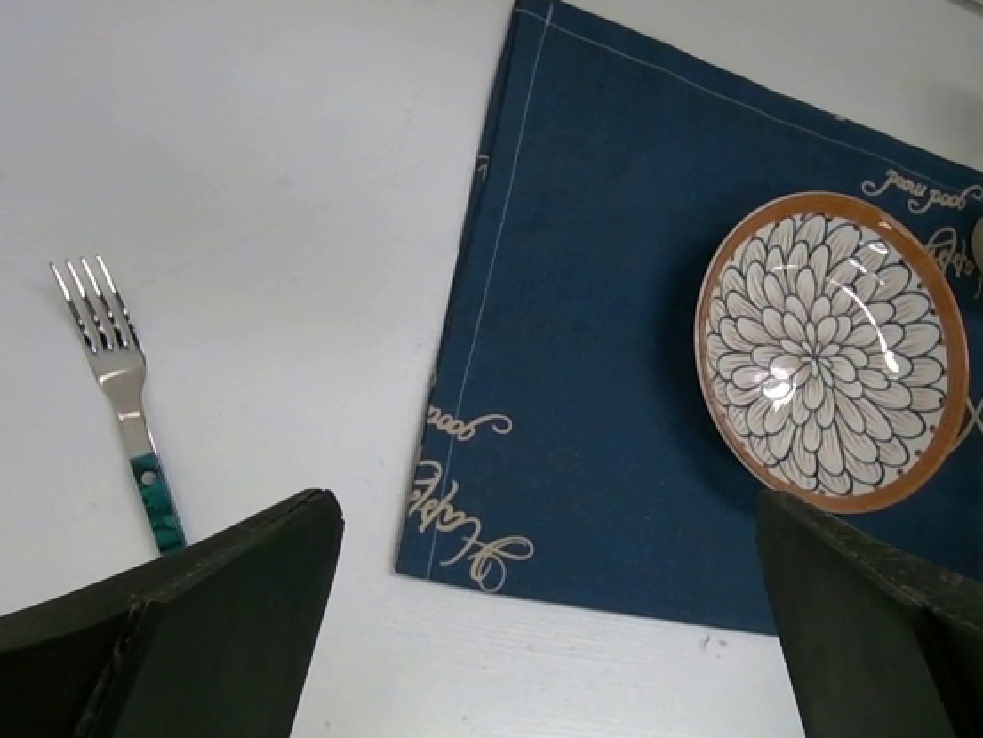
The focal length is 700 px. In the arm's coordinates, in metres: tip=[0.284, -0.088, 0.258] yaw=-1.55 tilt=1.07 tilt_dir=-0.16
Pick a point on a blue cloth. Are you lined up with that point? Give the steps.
Blue cloth: at (578, 481)
Going straight down, the gripper lands at: (431, 523)
Offset right in the image ≈ 0.086 m
Offset up in the image ≈ 0.024 m
Image right, in the arm's axes = (cos(yaw), sin(yaw)) = (cos(-1.55), sin(-1.55)) = (0.021, -1.000)
Image up, in the arm's axes = (-sin(yaw), cos(yaw)) = (1.000, 0.021)
Move = offset right × image right + offset up × image up = 0.086 × (0.021, -1.000) + 0.024 × (1.000, 0.021) = (0.026, -0.085) m
Target = tip + move = (0.284, -0.088) + (0.026, -0.085) = (0.310, -0.173) m
Length of the move = √(0.026² + (-0.085)²) = 0.089 m
Lined up (within 0.02 m)? 0.089 ≥ 0.02, so no
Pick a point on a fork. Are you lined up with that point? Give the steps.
Fork: at (100, 315)
Going straight down, the gripper lands at: (431, 523)
Offset right in the image ≈ -0.165 m
Offset up in the image ≈ 0.102 m
Image right, in the arm's axes = (cos(yaw), sin(yaw)) = (cos(-1.55), sin(-1.55)) = (0.021, -1.000)
Image up, in the arm's axes = (-sin(yaw), cos(yaw)) = (1.000, 0.021)
Move = offset right × image right + offset up × image up = -0.165 × (0.021, -1.000) + 0.102 × (1.000, 0.021) = (0.099, 0.167) m
Target = tip + move = (0.284, -0.088) + (0.099, 0.167) = (0.383, 0.079) m
Length of the move = √(0.099² + 0.167²) = 0.194 m
Lined up (within 0.02 m)? 0.194 ≥ 0.02, so no
